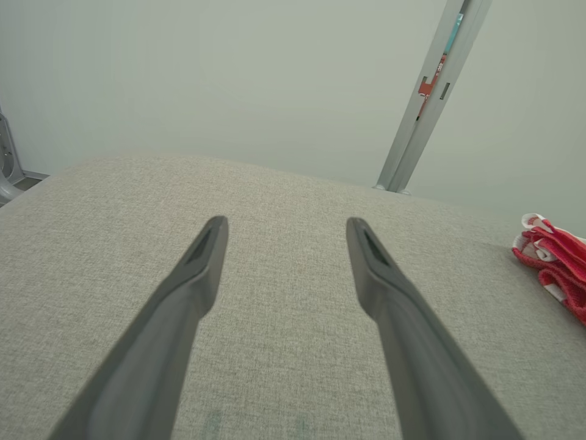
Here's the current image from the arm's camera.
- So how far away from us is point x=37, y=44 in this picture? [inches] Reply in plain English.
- 23.6 in.
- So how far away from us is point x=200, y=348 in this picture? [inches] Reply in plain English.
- 7.4 in.
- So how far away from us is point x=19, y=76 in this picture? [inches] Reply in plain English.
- 25.1 in.
